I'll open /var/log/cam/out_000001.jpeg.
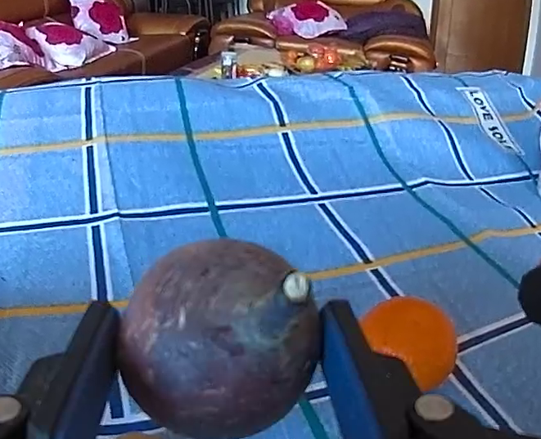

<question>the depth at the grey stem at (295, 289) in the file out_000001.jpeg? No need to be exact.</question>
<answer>10cm</answer>
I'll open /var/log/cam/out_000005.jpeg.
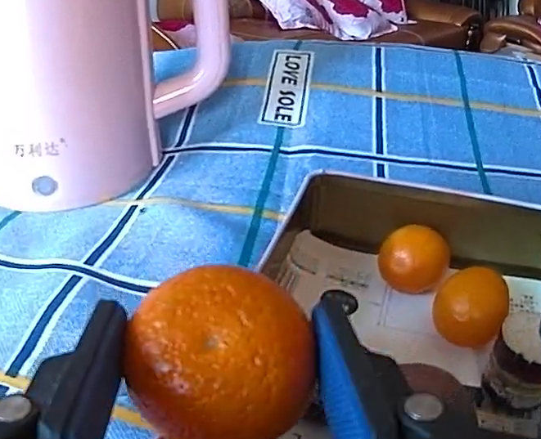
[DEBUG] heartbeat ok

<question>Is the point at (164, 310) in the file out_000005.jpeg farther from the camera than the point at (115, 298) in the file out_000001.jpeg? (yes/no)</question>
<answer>no</answer>
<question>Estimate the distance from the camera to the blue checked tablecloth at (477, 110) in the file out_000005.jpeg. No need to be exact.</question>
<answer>39cm</answer>
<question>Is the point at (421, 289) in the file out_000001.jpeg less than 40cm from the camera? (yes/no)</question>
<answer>yes</answer>
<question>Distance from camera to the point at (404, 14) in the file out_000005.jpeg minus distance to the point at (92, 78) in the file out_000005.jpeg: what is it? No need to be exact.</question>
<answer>261cm</answer>
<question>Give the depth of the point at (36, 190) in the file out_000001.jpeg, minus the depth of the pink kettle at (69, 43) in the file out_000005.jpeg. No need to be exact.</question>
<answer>5cm</answer>
